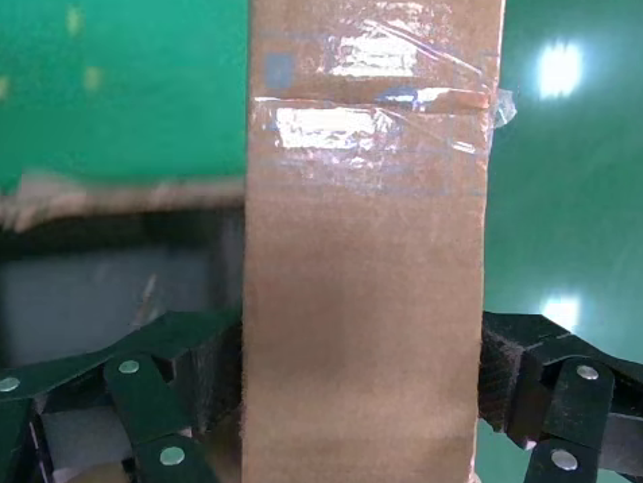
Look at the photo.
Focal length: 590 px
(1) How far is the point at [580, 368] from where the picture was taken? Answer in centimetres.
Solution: 11.0 cm
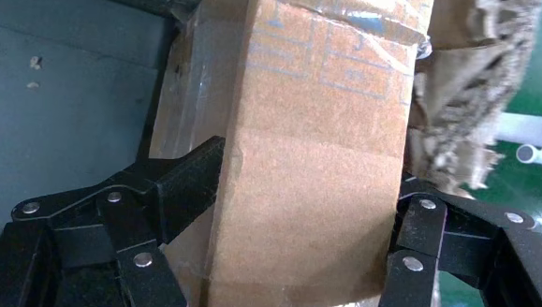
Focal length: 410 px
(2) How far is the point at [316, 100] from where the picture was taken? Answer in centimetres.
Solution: 11.1 cm
